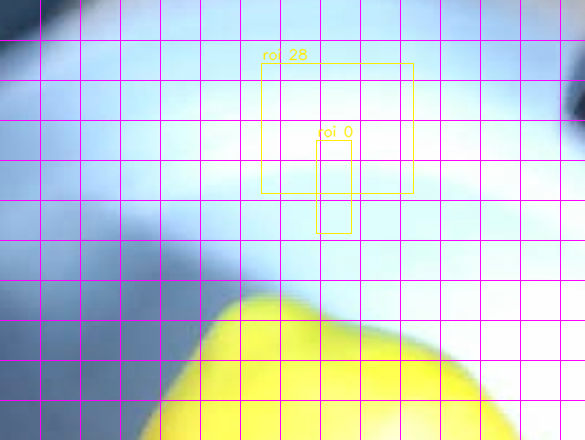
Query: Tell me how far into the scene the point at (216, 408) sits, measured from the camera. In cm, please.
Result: 10.9
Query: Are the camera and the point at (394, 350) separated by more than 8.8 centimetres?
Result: yes
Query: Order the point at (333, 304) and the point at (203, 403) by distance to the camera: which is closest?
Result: point at (203, 403)
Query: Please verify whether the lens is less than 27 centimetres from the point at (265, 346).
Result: yes
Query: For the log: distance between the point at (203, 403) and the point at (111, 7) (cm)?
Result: 21.8
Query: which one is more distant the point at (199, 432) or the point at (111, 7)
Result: point at (111, 7)
